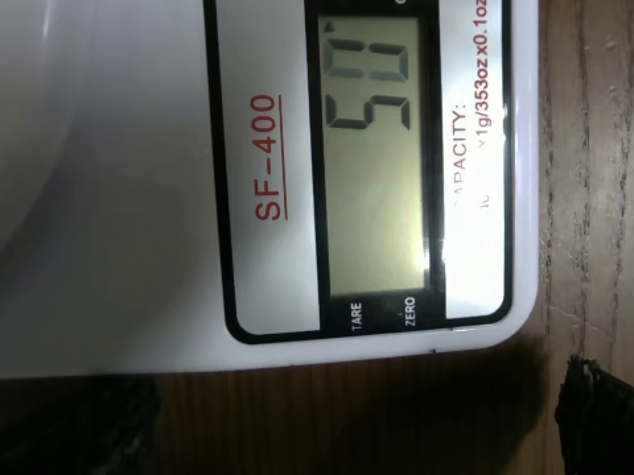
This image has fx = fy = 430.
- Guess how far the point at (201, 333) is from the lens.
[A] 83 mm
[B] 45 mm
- A
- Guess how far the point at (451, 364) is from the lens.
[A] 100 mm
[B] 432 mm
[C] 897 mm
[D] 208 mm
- A
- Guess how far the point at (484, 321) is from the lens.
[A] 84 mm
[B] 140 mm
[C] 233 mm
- A
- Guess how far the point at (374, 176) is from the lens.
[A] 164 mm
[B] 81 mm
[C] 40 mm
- B
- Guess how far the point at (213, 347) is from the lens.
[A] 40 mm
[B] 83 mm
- B
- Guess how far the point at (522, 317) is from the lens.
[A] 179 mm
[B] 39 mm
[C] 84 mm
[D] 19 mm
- C
